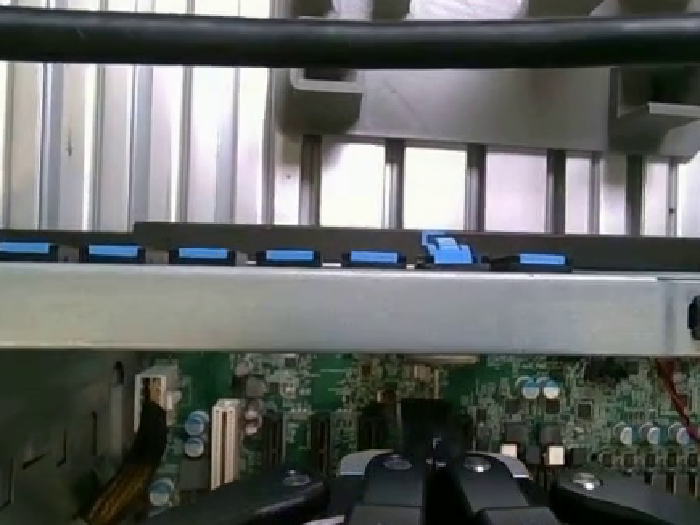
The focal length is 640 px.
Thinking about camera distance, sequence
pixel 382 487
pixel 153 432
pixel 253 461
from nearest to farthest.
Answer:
1. pixel 382 487
2. pixel 153 432
3. pixel 253 461

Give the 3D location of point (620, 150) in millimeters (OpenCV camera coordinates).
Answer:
(133, -55, 304)

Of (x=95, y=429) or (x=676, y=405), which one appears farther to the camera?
(x=676, y=405)

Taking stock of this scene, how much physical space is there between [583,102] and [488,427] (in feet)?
0.53

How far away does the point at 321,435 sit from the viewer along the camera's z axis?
0.28 metres

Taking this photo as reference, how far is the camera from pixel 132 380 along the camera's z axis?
28.1 centimetres

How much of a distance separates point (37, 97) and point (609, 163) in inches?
10.79

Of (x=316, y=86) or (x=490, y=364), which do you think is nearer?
(x=316, y=86)

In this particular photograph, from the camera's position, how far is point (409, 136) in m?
0.30

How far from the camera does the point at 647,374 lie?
0.28 meters

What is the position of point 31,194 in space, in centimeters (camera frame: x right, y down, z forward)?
(-14.6, -3.1, 29.4)

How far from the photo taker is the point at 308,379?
28.2 cm

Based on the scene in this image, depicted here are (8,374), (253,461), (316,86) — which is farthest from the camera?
(253,461)

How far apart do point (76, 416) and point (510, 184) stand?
212 mm

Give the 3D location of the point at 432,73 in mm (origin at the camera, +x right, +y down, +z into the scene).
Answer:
(39, -90, 297)

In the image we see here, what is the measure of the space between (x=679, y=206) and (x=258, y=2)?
0.750 ft

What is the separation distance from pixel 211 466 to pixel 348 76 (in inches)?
6.93

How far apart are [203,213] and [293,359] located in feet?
0.26

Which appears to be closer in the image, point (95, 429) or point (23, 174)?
point (95, 429)

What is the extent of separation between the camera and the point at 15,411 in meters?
0.18

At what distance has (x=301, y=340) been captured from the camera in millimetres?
127

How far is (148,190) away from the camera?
0.30 metres

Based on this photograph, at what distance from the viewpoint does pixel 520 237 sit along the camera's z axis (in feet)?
0.94
